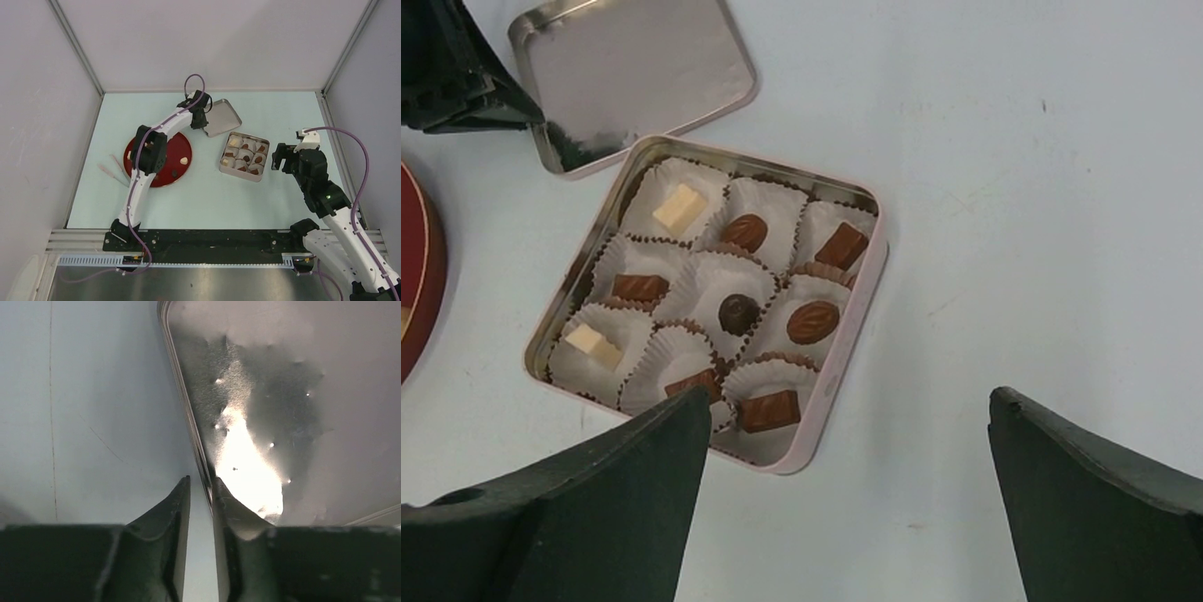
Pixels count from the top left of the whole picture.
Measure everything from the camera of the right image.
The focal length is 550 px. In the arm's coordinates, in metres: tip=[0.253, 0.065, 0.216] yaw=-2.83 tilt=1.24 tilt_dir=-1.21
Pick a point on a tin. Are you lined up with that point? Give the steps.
Tin: at (849, 333)
Spot straight below the gripper: (892, 472)
Error right in the image ≈ -0.023 m
Error up in the image ≈ 0.082 m
Image right, in the arm's axes = (cos(yaw), sin(yaw)) = (cos(-2.83), sin(-2.83)) = (-0.952, -0.307)
Image up, in the arm's axes = (-sin(yaw), cos(yaw)) = (0.307, -0.952)
Move = error right * image right + error up * image up = -0.023 * (-0.952, -0.307) + 0.082 * (0.307, -0.952) = (0.047, -0.071) m
Target = tip + move = (0.253, 0.065) + (0.047, -0.071) = (0.300, -0.006) m
Length of the move = sqrt(0.047^2 + (-0.071)^2) = 0.085 m
Lined up (within 0.02 m)? 0.085 >= 0.02, so no
